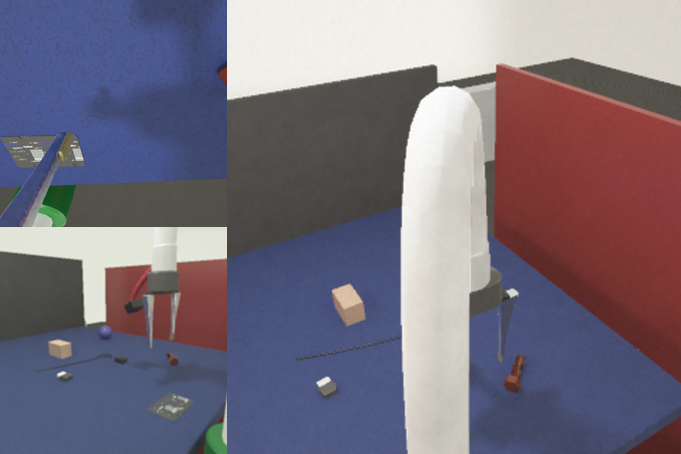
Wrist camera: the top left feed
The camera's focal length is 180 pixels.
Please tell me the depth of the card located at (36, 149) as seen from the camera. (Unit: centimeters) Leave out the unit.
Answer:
23.3
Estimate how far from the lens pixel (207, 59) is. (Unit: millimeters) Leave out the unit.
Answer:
149
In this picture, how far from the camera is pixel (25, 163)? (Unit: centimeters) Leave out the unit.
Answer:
25.0
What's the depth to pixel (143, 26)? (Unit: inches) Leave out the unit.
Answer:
5.5
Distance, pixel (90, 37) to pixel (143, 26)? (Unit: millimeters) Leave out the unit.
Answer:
43
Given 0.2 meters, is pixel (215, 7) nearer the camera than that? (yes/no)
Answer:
Yes
